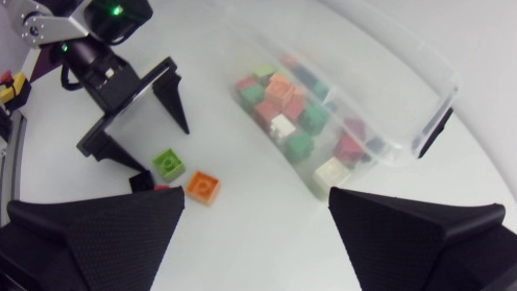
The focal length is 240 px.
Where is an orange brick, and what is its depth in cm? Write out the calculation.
Location: (203, 185)
Edge pixels: (189, 180), (215, 193)
Size in the image = √((215 - 189)² + (193 - 180)²) = 29 px
Real size ≈ 3.6 cm
Depth = focal length · real size / size in the image = 240 · 3.6 / 29 = 29.8 cm
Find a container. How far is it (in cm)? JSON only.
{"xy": [352, 66], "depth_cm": 32.3}
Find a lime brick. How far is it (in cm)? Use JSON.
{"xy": [169, 163], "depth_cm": 29.3}
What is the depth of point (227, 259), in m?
0.24
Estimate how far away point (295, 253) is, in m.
0.25
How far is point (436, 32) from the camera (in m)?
0.39
